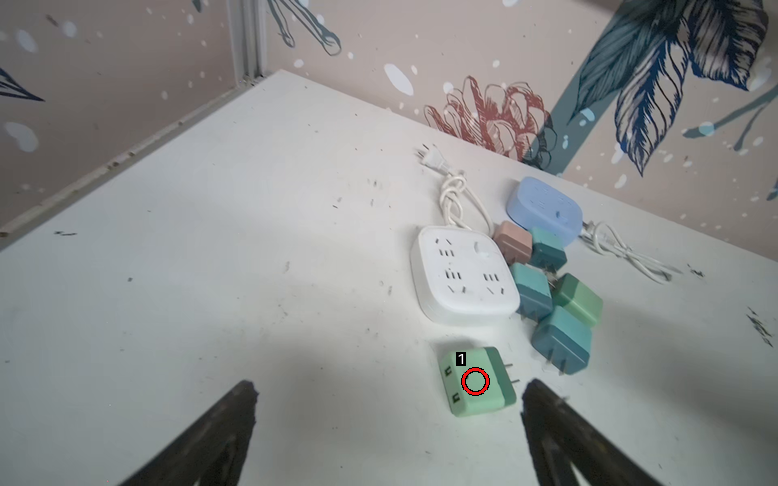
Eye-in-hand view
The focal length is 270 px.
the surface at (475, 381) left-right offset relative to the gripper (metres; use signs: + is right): 0.067
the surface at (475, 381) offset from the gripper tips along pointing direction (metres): 0.075
